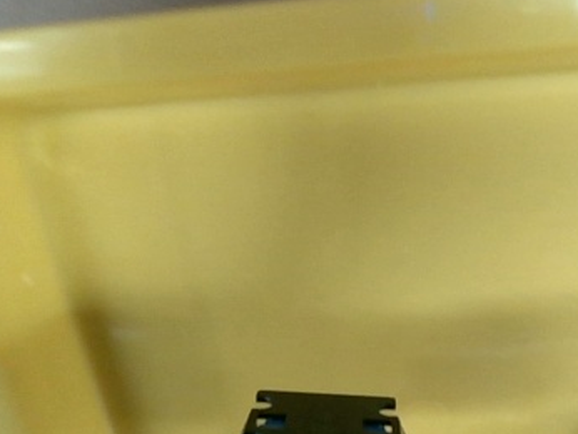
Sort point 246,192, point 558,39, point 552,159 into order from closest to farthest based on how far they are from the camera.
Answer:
point 558,39 → point 552,159 → point 246,192

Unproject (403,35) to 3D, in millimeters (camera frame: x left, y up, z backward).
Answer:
(-25, 39, -142)

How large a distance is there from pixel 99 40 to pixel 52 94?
25mm

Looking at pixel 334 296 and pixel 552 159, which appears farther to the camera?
pixel 334 296

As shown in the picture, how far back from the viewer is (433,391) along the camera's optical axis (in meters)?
0.199

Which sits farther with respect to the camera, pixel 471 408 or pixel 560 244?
pixel 471 408

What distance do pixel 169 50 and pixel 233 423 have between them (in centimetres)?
12.8

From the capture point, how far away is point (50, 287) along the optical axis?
212 mm

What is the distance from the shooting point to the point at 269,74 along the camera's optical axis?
163 mm

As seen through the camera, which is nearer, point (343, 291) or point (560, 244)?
point (560, 244)

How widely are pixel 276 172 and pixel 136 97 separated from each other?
0.042 meters

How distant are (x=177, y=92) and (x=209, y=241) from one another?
45 millimetres

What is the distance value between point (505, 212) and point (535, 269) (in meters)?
0.020

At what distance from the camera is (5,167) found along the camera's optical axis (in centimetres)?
19.6

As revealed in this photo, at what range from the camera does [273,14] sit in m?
0.145

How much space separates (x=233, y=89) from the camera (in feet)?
0.572

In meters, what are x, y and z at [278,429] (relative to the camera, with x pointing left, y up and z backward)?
(0.002, -0.046, -0.137)

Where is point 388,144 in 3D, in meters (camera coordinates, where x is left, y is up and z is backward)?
(-0.027, 0.019, -0.174)

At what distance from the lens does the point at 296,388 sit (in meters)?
0.210

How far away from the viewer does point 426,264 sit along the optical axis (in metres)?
0.184

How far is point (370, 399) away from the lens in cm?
15.0

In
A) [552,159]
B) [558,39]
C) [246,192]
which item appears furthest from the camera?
[246,192]
